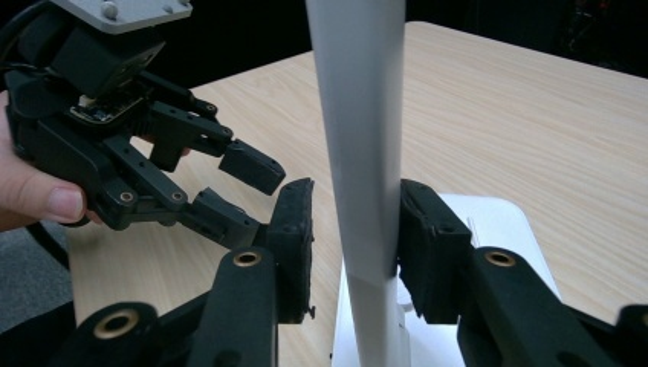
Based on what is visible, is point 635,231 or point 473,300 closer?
point 473,300

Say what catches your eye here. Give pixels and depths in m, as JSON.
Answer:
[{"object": "post", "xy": [364, 153], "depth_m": 0.061}]

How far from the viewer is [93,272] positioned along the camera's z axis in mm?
226

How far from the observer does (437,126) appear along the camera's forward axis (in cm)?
34.0

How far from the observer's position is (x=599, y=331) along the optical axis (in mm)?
59

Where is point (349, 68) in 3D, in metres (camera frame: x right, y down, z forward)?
(0.004, -0.018, 0.052)

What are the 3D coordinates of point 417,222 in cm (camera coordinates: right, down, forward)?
(2.2, 0.9, 7.7)

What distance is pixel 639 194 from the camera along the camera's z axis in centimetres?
25.1

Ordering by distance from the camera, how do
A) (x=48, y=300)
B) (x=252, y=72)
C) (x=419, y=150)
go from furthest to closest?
1. (x=48, y=300)
2. (x=252, y=72)
3. (x=419, y=150)

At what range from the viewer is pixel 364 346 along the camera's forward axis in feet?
0.332

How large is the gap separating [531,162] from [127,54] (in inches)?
12.03

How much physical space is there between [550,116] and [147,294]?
396 mm

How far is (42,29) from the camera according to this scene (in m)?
0.136

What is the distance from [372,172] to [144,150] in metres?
0.332

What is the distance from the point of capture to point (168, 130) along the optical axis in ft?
0.660

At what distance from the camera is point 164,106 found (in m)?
0.198

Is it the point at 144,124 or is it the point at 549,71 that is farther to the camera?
the point at 549,71

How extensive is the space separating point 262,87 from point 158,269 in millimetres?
277
